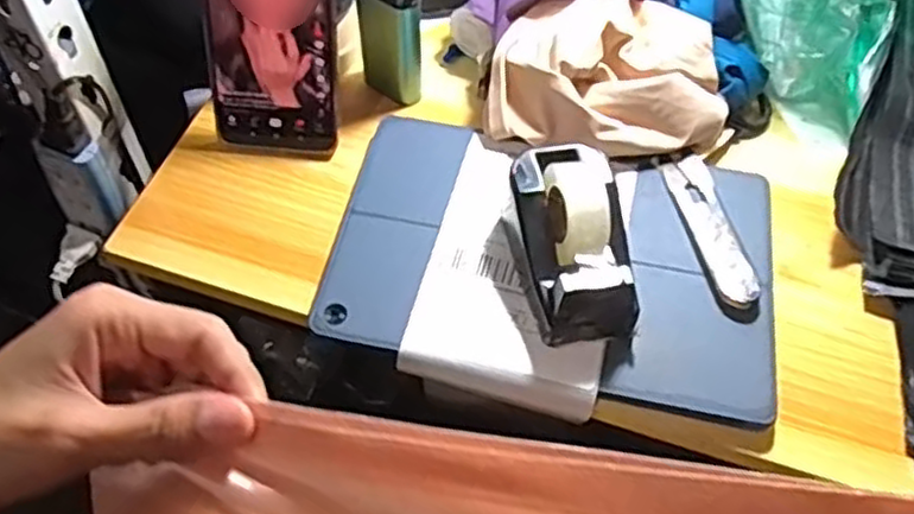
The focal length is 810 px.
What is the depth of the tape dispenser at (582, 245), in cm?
42.5
